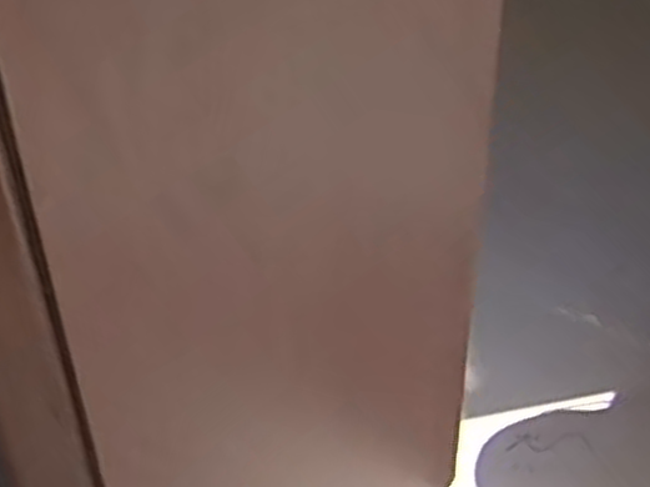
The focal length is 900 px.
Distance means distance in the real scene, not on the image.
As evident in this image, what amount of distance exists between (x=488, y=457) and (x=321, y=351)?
92.5cm

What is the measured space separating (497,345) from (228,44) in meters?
1.69

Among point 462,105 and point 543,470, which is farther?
point 543,470

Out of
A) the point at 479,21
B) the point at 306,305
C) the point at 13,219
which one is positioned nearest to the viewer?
the point at 13,219

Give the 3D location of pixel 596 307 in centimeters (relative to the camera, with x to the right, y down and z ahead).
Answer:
(60.8, 14.3, 200.0)

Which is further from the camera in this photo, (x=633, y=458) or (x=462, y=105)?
(x=633, y=458)

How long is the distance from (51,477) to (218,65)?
0.23m

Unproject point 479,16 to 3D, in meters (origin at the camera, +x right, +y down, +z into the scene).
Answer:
(0.122, -0.179, 0.696)

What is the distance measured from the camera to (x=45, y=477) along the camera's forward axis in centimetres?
47.5

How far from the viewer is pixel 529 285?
2000 millimetres

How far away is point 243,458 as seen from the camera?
3.325 ft

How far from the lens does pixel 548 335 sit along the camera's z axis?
2.03 meters

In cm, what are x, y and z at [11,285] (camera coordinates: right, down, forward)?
(-13.1, 1.7, 38.4)

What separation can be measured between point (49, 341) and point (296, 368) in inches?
23.54

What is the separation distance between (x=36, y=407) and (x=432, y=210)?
509mm

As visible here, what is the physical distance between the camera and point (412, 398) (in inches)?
39.14

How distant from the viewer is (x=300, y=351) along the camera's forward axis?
98.1 cm

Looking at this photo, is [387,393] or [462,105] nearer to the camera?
[462,105]

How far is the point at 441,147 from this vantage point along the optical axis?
81.9 centimetres

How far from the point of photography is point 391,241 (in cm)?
91.0

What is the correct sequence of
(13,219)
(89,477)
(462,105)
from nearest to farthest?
(13,219) < (89,477) < (462,105)

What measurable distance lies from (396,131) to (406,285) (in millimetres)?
185

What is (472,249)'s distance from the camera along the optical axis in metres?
0.89
